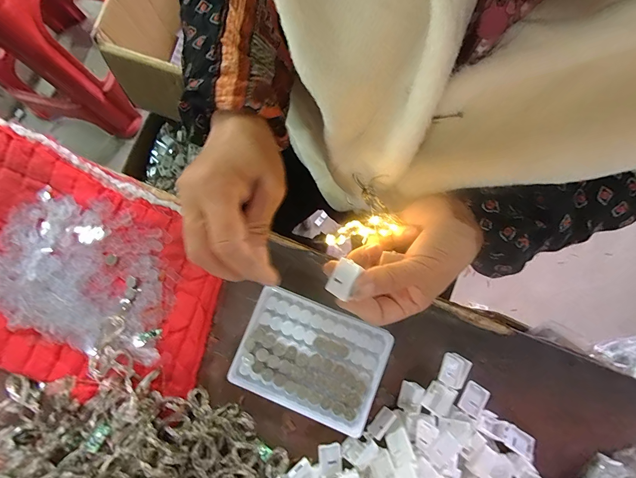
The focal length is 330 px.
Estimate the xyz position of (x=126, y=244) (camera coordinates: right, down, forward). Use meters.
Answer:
(-0.196, 0.006, 0.344)

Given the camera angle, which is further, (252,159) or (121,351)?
(121,351)

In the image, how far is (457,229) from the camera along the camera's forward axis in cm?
25.1

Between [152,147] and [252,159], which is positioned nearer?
[252,159]

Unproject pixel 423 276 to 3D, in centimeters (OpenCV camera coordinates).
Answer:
(7.4, 2.6, 23.4)

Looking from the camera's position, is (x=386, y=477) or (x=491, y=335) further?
(x=491, y=335)

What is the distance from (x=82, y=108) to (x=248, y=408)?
3.562 ft

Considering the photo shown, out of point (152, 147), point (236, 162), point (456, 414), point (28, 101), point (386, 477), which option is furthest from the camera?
point (28, 101)

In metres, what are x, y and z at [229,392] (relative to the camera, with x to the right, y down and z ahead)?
(-0.087, 0.150, 0.330)

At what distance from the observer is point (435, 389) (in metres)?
0.306

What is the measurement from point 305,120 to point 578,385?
0.391m

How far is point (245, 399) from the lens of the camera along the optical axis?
0.328 metres

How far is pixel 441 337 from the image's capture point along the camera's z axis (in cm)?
32.8

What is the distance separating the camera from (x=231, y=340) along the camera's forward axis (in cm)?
33.6

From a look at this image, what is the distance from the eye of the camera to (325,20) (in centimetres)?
20.1

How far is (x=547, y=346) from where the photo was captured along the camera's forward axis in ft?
1.067

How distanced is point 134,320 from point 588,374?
1.459 ft

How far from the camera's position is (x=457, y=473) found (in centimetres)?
28.3

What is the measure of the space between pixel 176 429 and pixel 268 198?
232 mm

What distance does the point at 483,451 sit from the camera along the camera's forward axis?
29.3 cm

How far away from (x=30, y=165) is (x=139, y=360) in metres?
0.237

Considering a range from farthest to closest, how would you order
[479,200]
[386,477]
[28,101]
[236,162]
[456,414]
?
[28,101] > [456,414] > [386,477] > [479,200] > [236,162]

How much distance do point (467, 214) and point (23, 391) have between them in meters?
0.442
